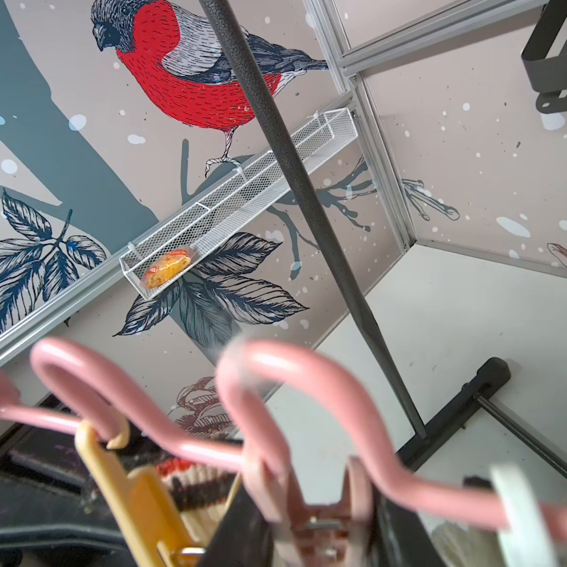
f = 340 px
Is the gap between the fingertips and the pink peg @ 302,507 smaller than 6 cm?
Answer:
yes
